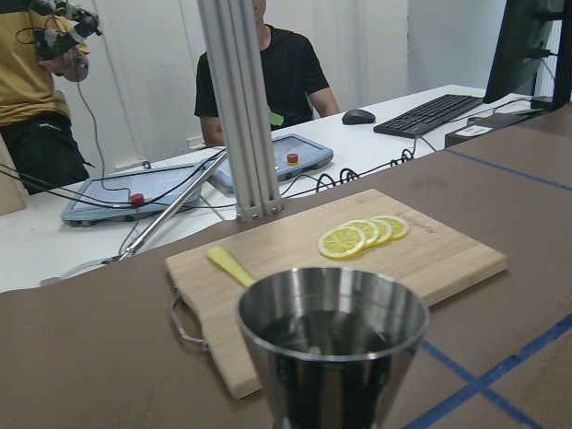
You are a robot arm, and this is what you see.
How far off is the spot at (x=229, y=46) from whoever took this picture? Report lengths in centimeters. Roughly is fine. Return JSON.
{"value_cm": 52}
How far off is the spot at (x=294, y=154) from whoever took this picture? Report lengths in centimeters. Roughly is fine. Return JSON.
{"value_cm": 103}
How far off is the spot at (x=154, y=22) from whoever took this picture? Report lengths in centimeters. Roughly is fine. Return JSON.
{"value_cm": 222}
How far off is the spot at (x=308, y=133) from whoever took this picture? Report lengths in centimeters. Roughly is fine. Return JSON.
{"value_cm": 134}
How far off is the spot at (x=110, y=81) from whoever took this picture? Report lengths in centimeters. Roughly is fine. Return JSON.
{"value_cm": 222}
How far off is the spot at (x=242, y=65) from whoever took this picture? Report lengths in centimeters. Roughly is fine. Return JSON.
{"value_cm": 54}
